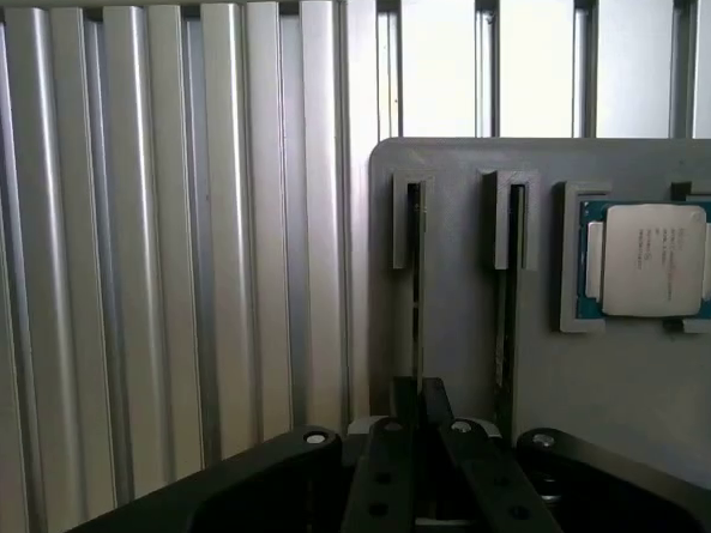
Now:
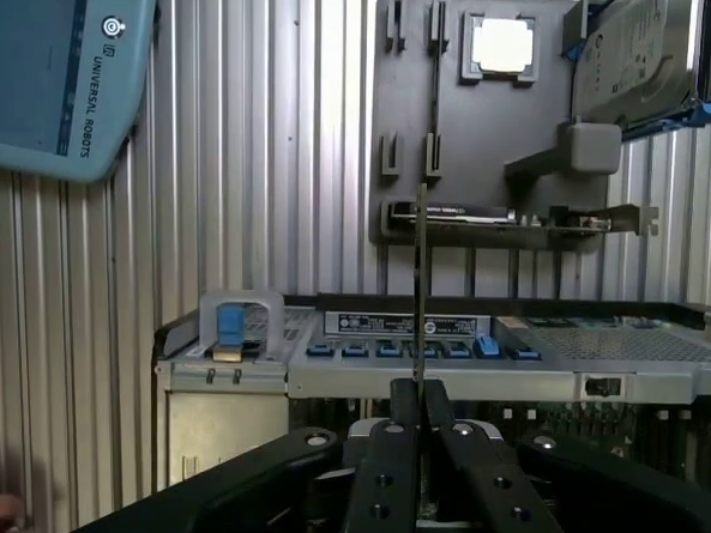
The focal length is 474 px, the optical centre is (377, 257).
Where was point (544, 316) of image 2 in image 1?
out of view
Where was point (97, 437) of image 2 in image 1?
out of view
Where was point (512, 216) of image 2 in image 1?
out of view
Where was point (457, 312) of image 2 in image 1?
out of view
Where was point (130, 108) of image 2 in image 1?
out of view
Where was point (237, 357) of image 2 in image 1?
out of view
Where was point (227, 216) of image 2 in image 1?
out of view
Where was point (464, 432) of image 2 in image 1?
on the gripper
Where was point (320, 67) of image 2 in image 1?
[261, 300]
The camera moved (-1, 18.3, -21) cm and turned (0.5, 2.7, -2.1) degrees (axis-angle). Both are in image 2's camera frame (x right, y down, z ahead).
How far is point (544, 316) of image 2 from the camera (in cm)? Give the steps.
In image 1: out of view, so can't triangulate
Depth by eye: about 41.0 cm
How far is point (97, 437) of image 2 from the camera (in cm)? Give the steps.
In image 1: out of view, so can't triangulate
Depth by eye: about 41.9 cm
